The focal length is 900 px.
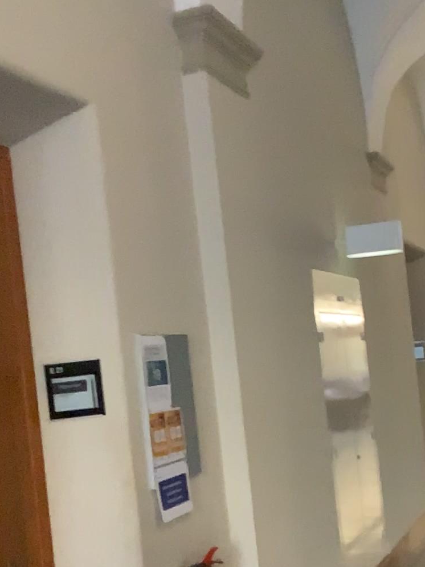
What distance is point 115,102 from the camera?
3567mm

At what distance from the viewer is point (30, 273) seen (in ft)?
11.1

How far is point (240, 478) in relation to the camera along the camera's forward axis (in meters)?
4.08

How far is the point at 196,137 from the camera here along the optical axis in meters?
4.13

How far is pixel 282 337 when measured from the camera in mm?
4697

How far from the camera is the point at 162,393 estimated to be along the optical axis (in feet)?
11.6

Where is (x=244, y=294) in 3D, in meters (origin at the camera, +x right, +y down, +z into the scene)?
(0.15, 0.06, 4.32)

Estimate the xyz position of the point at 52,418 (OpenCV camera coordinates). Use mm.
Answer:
(-591, 498, 3318)

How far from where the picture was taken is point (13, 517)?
10.2 feet

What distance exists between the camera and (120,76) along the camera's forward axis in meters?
3.63

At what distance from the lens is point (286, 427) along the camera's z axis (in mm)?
4579
